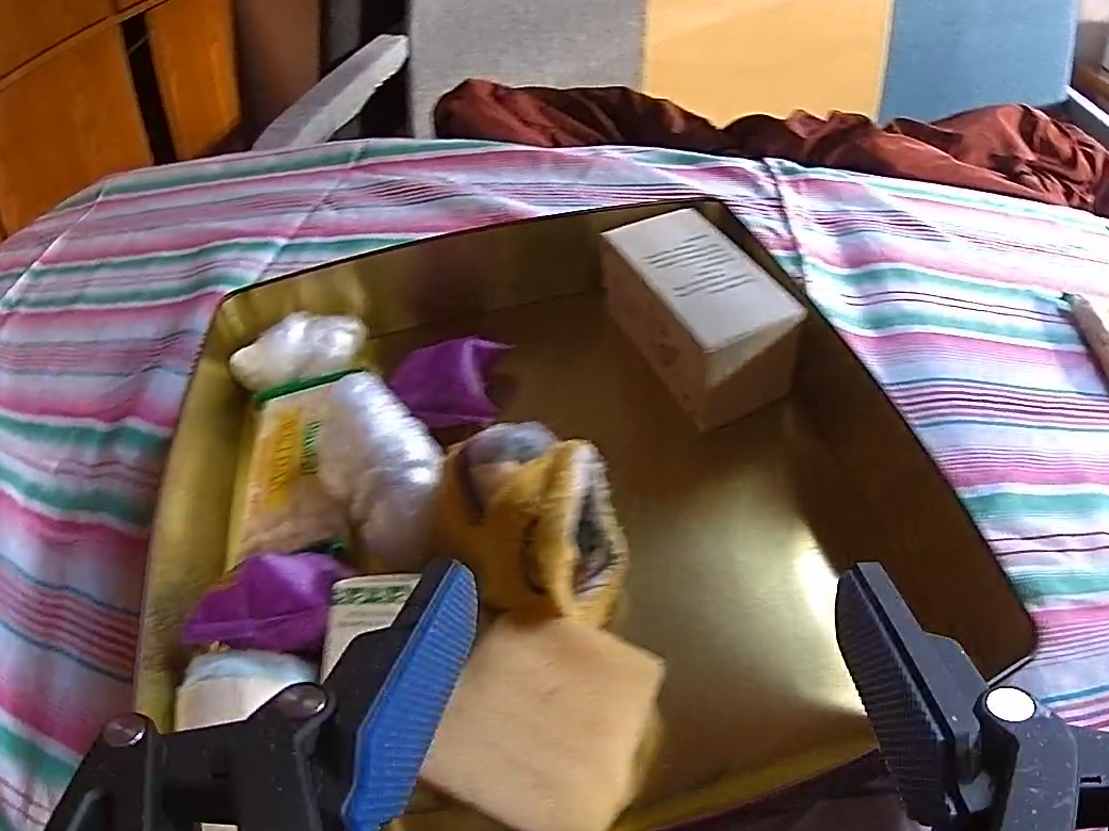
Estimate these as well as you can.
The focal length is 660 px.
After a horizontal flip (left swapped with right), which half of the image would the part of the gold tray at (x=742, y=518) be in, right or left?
left
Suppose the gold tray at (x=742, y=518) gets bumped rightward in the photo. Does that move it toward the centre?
no
